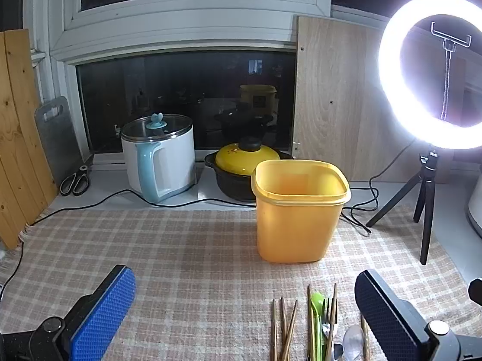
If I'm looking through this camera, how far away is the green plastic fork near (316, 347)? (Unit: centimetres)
29 centimetres

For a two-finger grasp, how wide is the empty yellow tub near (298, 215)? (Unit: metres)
0.12 metres

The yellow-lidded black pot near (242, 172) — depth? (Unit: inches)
21 inches

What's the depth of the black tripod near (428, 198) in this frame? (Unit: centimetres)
40 centimetres

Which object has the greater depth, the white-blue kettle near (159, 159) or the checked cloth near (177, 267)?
the white-blue kettle

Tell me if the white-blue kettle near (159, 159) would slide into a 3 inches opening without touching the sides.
nope

